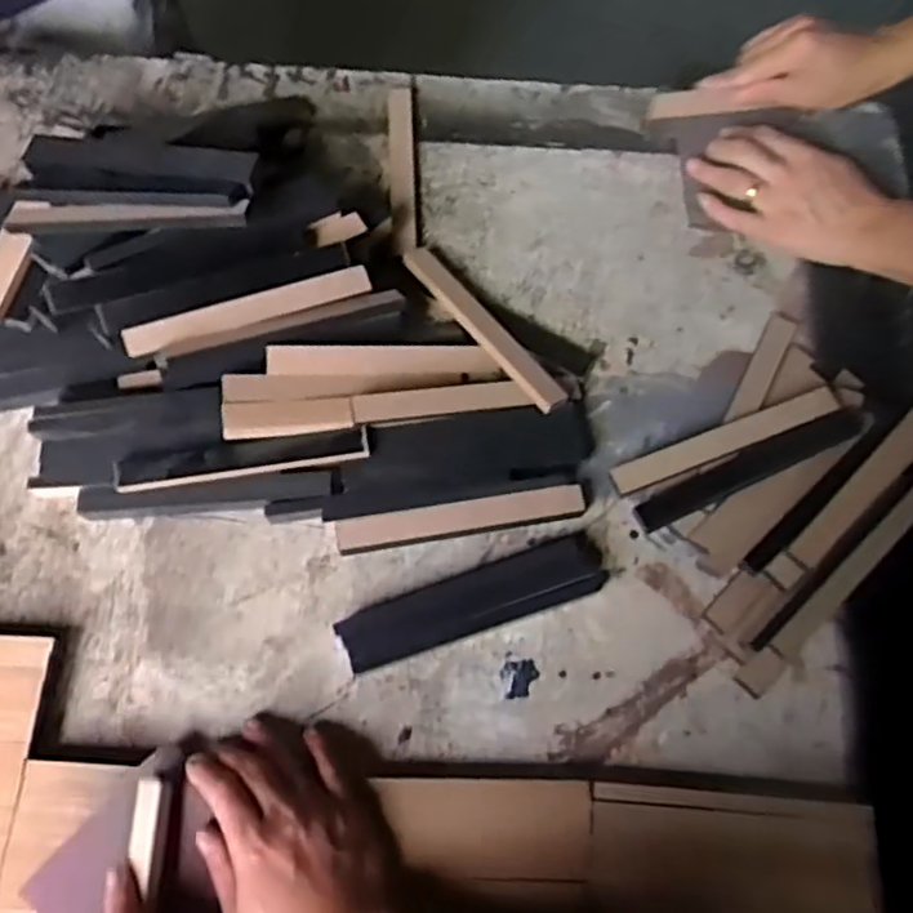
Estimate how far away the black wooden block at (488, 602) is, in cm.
54.0
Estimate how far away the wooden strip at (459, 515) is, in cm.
55.6
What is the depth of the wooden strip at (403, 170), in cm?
67.3
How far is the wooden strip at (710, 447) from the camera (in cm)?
56.2
